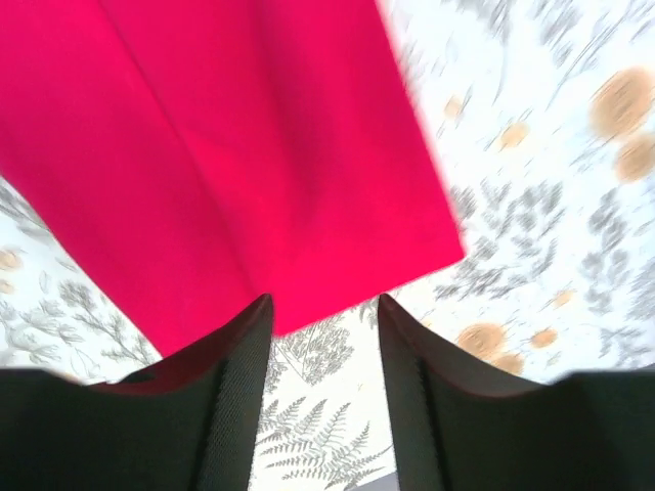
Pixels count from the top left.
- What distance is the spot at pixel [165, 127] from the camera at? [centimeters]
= 20.0
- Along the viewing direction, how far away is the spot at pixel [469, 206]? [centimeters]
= 24.9
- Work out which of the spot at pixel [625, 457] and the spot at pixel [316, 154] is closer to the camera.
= spot at pixel [625, 457]
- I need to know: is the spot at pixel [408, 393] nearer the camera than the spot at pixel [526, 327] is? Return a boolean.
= True
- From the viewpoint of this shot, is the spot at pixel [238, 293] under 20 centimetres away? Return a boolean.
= False
